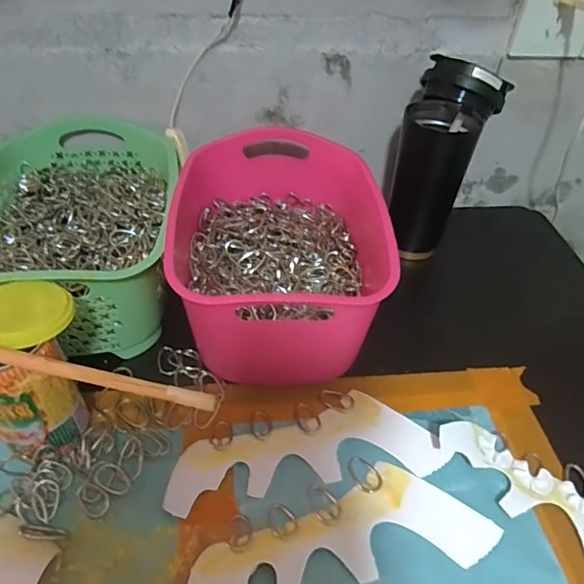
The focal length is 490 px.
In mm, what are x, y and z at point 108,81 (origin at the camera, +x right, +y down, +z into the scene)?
(-200, -229, 529)

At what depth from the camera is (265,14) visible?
1.651 ft

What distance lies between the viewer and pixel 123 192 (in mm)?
540

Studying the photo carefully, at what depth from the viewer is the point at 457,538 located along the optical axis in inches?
14.11

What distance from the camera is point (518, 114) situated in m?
0.614

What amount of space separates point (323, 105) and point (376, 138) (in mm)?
83

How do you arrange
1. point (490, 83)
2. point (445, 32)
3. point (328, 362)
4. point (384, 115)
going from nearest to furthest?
point (328, 362), point (490, 83), point (445, 32), point (384, 115)

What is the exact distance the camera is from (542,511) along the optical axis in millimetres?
376

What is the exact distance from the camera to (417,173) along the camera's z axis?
1.773 ft

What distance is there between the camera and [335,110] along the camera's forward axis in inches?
22.95

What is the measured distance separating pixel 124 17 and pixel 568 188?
0.614 metres

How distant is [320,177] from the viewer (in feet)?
1.895

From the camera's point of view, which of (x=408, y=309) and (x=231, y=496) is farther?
(x=408, y=309)

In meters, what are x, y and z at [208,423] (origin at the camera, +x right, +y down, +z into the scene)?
(-0.072, 0.113, 0.420)

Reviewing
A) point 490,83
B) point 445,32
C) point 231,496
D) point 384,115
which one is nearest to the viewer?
point 231,496

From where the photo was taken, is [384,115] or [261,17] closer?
[261,17]

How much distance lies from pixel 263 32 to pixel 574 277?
467 mm

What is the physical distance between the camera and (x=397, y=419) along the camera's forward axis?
0.426 metres

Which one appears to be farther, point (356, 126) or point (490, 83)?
point (356, 126)

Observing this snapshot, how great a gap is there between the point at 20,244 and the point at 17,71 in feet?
0.619

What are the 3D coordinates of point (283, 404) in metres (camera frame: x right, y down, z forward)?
(-0.008, 0.101, 0.437)

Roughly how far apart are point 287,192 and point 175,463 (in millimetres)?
336

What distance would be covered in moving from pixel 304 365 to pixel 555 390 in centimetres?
30.3
